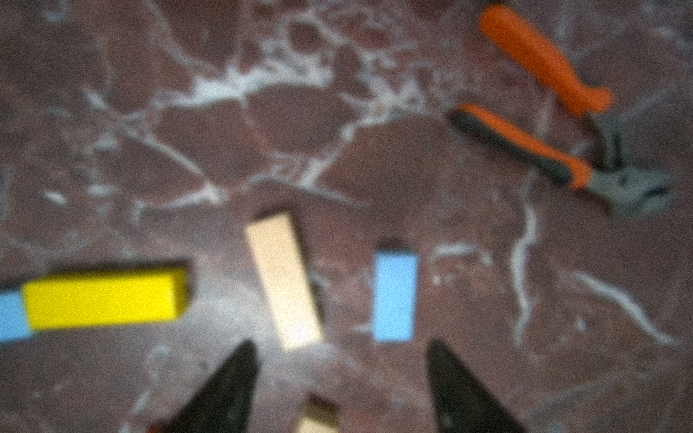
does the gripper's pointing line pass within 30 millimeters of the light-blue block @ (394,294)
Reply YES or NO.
NO
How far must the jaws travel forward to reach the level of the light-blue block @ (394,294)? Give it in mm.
72 millimeters
